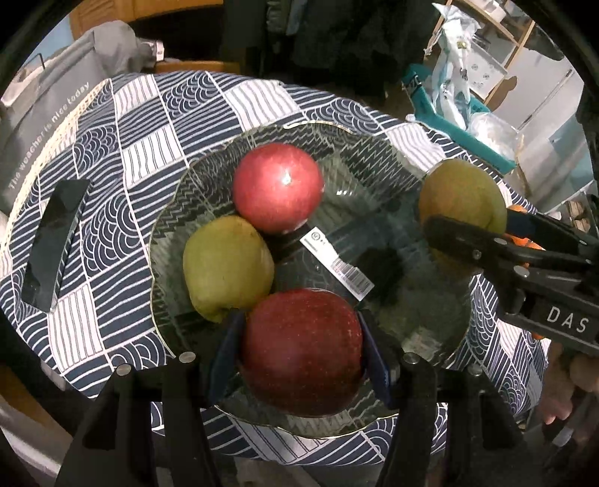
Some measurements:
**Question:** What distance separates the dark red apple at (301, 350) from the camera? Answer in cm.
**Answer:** I'd say 8.5 centimeters.

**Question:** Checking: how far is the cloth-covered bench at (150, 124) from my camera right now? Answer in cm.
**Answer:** The depth is 21.1 centimeters.

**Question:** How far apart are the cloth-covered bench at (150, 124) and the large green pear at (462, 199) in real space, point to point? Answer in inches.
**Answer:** Around 12.8 inches, point to point.

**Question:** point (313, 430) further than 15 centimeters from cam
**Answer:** nope

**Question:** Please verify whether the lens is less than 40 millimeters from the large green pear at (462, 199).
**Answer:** nope

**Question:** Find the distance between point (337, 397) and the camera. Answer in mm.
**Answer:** I'd estimate 82 millimeters.

